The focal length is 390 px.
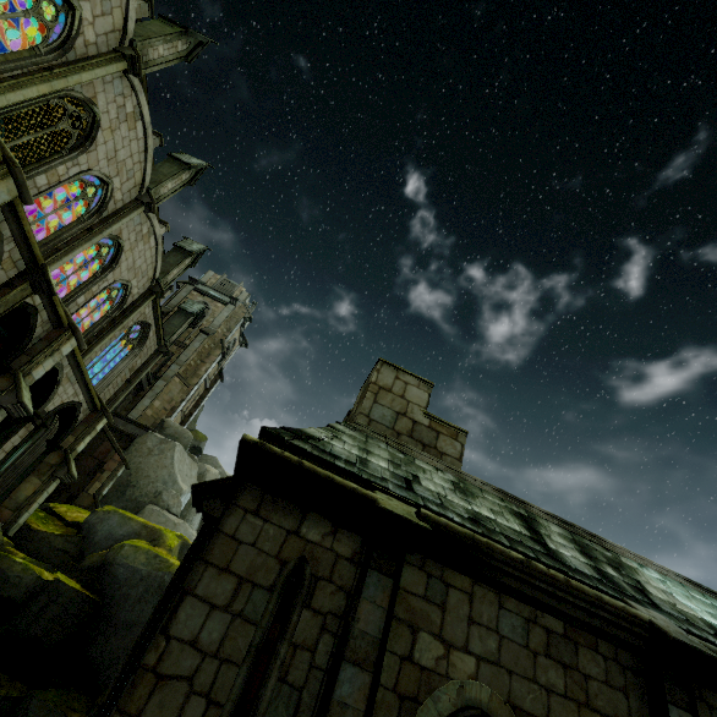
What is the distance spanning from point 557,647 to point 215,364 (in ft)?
106

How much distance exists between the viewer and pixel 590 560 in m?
6.33

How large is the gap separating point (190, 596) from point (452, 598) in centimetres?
290

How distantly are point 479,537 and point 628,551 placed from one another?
15.3ft

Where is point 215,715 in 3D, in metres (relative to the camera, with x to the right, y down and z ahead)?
(-1.28, 3.21, 3.57)

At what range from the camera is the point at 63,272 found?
23.1 meters

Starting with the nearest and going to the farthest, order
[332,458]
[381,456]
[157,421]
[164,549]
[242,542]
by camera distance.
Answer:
[242,542] → [332,458] → [381,456] → [164,549] → [157,421]

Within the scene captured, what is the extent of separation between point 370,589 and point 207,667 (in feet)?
5.74

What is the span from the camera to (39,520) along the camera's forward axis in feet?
55.4

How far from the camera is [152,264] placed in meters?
22.2

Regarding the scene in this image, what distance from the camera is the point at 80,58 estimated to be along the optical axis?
1267 centimetres

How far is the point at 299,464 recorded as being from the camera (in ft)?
16.0

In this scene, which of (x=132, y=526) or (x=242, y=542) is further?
(x=132, y=526)

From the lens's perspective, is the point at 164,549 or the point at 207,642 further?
the point at 164,549

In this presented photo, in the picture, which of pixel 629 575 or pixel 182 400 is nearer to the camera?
pixel 629 575

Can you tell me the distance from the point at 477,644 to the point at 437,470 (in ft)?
8.94

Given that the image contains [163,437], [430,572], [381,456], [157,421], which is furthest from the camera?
[157,421]

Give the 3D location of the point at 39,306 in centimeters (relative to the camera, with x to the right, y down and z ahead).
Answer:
(-1009, -165, 1223)

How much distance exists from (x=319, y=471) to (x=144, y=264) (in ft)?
69.4

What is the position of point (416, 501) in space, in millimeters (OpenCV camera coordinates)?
(783, 1923, 5342)

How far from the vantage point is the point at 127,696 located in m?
3.47

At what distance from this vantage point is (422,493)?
575 centimetres

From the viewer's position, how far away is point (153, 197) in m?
18.5
